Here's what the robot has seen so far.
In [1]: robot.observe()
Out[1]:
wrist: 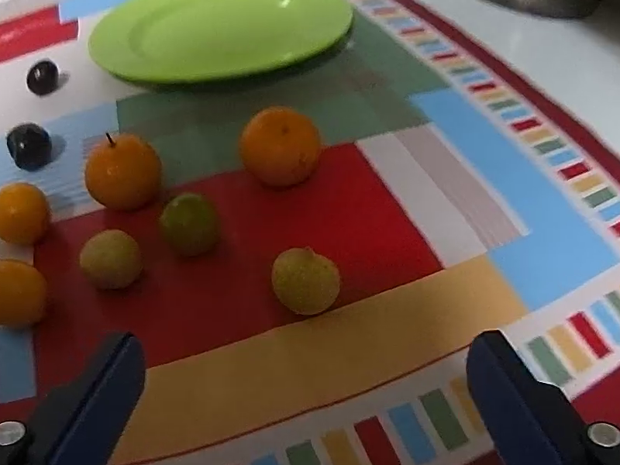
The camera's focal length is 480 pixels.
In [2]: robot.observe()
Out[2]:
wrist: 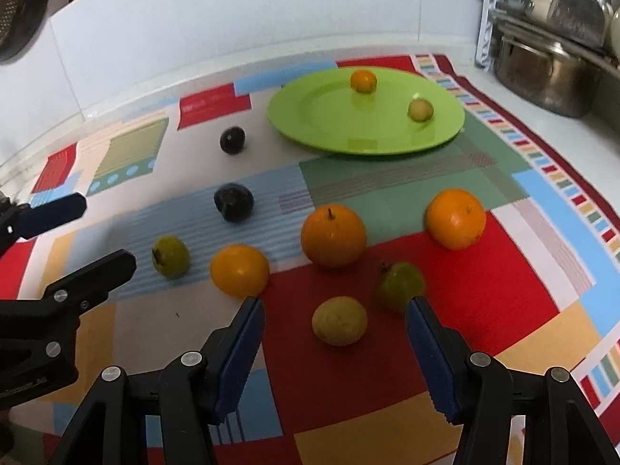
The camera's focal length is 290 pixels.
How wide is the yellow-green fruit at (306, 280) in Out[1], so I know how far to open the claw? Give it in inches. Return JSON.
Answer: {"answer_in": 1.1}
